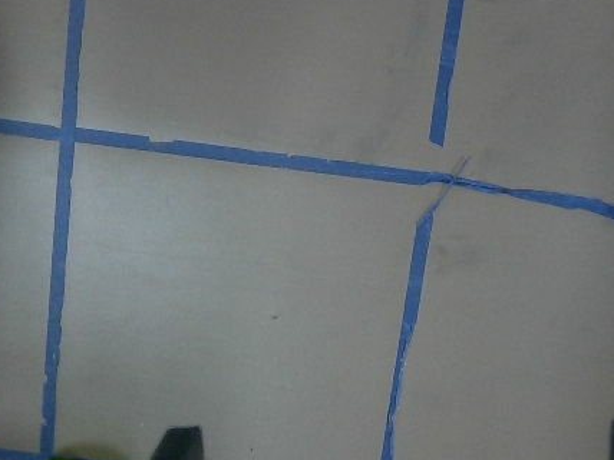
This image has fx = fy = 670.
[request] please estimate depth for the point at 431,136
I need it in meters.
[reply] 0.433 m or so.
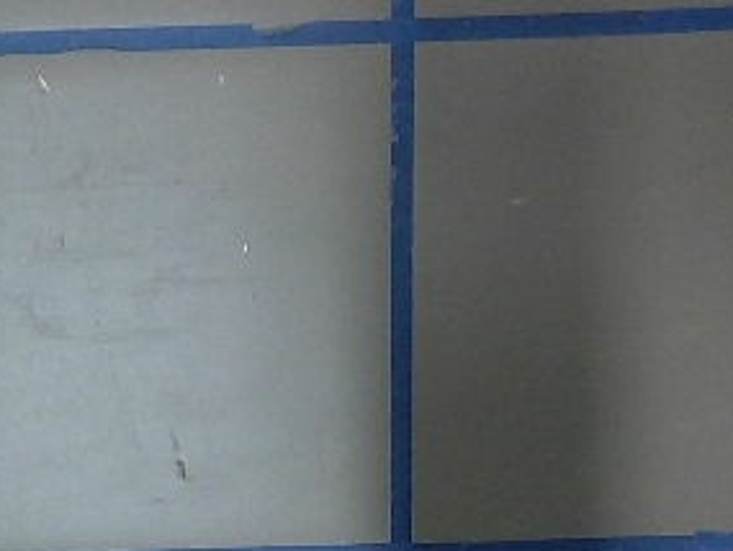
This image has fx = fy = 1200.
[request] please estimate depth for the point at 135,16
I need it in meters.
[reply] 0.508 m or so.
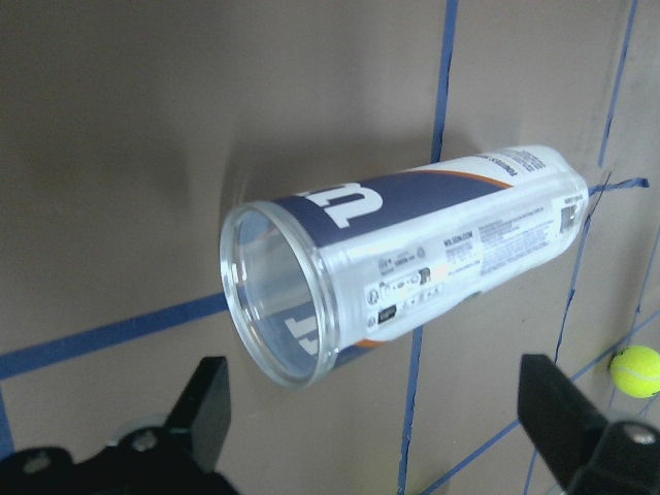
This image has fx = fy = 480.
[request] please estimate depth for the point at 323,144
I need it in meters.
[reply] 0.240 m or so.
